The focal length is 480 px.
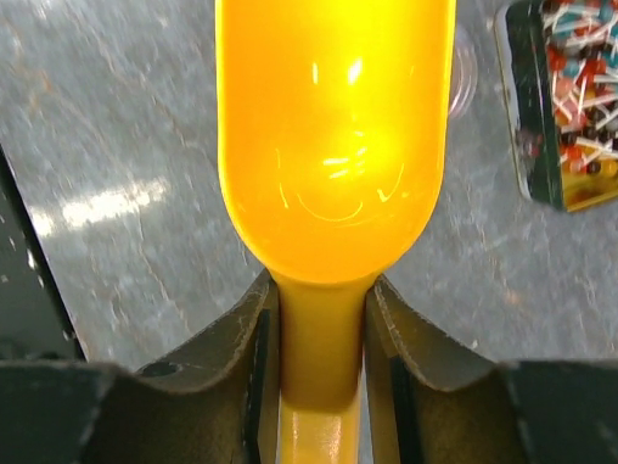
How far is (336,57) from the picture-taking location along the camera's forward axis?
108mm

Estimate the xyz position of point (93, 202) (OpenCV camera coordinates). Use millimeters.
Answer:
(-154, -21, 346)

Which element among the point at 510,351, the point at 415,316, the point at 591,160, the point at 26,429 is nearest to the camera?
the point at 26,429

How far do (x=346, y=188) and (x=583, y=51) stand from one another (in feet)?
1.188

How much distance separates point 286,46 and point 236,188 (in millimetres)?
36

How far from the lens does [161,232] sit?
0.361m

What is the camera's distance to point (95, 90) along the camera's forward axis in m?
0.325

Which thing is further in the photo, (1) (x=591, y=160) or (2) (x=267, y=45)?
(1) (x=591, y=160)

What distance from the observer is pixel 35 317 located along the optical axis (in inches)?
14.13

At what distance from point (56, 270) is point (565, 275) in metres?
0.443

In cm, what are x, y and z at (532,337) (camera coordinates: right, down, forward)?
(22.1, 10.5, 46.3)

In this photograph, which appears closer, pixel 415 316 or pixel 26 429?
pixel 26 429

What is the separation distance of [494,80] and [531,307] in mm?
219

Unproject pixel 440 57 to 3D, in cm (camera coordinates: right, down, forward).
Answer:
(3.1, -4.1, 11.0)

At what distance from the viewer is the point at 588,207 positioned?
37.7 centimetres

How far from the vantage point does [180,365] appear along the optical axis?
7.9cm

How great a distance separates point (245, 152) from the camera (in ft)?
0.379

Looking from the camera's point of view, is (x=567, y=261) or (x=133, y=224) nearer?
(x=133, y=224)

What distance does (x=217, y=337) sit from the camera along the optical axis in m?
0.093

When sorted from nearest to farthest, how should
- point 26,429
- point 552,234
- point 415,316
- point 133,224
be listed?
point 26,429, point 415,316, point 133,224, point 552,234

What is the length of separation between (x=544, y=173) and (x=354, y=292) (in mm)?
312

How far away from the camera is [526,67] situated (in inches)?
13.78
